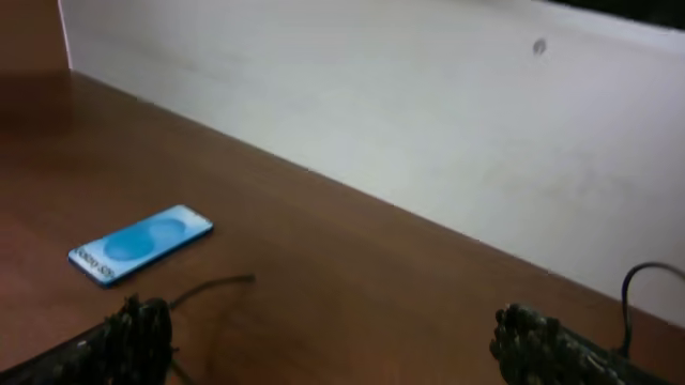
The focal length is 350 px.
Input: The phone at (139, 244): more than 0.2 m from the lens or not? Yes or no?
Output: yes
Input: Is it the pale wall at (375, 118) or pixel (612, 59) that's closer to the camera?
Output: pixel (612, 59)
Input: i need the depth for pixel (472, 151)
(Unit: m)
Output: 0.59 m
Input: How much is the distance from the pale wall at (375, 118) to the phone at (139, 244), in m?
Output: 0.43 m
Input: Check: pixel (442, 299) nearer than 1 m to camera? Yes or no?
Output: yes
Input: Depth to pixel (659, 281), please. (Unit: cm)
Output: 55 cm
